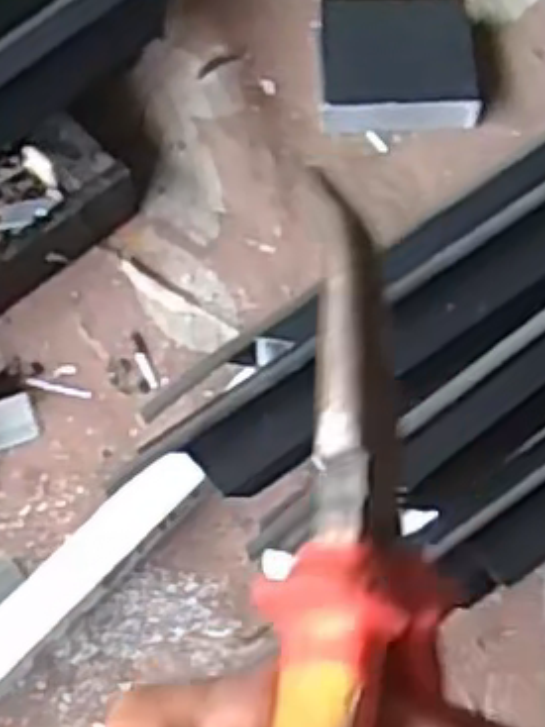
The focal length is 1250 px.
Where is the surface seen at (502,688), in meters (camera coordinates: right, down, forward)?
(0.116, 0.163, 0.612)

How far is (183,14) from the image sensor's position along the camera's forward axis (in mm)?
774

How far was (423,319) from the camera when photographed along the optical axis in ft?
2.108

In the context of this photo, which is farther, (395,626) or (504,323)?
(504,323)

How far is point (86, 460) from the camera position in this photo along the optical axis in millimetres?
664

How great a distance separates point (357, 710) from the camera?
260 mm

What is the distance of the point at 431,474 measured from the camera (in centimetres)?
60.2

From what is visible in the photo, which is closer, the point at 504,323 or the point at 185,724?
the point at 185,724

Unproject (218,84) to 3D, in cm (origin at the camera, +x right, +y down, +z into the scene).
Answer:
(-3.0, -15.8, 75.0)

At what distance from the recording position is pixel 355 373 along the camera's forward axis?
28.7 cm

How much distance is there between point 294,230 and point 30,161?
149 mm

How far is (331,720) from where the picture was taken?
258 millimetres

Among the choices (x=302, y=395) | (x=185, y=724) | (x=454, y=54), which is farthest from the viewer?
(x=454, y=54)

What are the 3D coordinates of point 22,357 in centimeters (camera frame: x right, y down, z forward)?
(-13.5, -0.2, 68.6)

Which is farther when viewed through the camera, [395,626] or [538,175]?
[538,175]

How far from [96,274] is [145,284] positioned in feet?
0.094

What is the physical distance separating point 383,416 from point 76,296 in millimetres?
437

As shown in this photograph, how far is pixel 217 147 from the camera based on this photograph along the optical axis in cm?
73.5

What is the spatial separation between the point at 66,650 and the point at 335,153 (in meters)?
0.322

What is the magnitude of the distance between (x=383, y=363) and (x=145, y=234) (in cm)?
44.2

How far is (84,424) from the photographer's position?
0.671m

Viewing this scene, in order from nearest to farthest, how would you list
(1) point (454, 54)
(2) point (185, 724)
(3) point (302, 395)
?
(2) point (185, 724) < (3) point (302, 395) < (1) point (454, 54)

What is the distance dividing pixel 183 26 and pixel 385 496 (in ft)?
1.780
